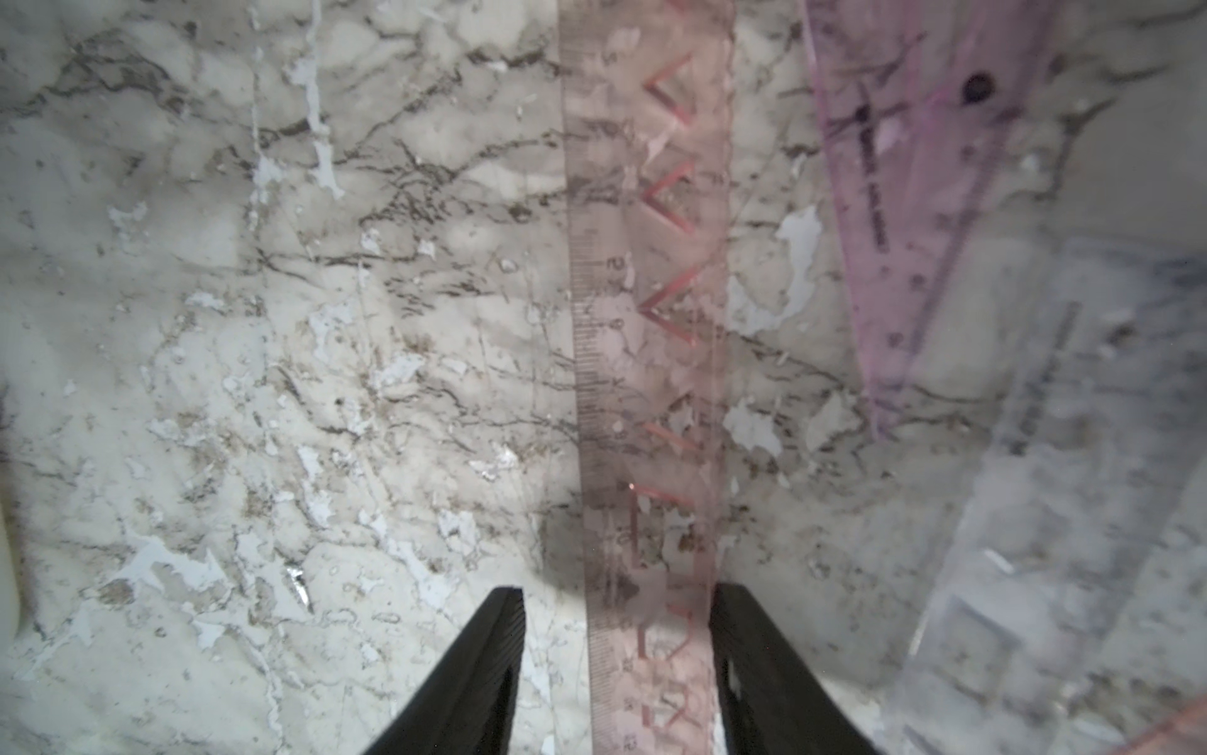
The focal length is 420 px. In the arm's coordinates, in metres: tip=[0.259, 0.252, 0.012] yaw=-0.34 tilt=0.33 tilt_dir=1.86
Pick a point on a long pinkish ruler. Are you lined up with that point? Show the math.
Long pinkish ruler: pixel (647, 326)
Spot straight below the gripper: (615, 591)
Gap right in the image ≈ 0.007 m
Gap up in the image ≈ 0.060 m
Image right, in the arm's axes = (cos(yaw), sin(yaw)) = (cos(-0.34), sin(-0.34)) = (0.943, -0.333)
Image up, in the arm's axes = (-sin(yaw), cos(yaw)) = (0.333, 0.943)
Move = gap right × image right + gap up × image up = 0.007 × (0.943, -0.333) + 0.060 × (0.333, 0.943) = (0.027, 0.054) m
New position = tip + move = (0.259, 0.252) + (0.027, 0.054) = (0.286, 0.306) m
Length of the move = √(0.027² + 0.054²) = 0.060 m
Lined up (within 0.02 m)? 0.060 ≥ 0.02, so no
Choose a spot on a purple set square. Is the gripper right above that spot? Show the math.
Purple set square: pixel (914, 197)
Spot straight below the gripper: (615, 591)
Gap right in the image ≈ 0.053 m
Gap up in the image ≈ 0.082 m
Image right, in the arm's axes = (cos(yaw), sin(yaw)) = (cos(-0.34), sin(-0.34)) = (0.943, -0.333)
Image up, in the arm's axes = (-sin(yaw), cos(yaw)) = (0.333, 0.943)
Move = gap right × image right + gap up × image up = 0.053 × (0.943, -0.333) + 0.082 × (0.333, 0.943) = (0.077, 0.060) m
New position = tip + move = (0.259, 0.252) + (0.077, 0.060) = (0.336, 0.312) m
Length of the move = √(0.077² + 0.060²) = 0.098 m
Lined up (within 0.02 m)? 0.098 ≥ 0.02, so no
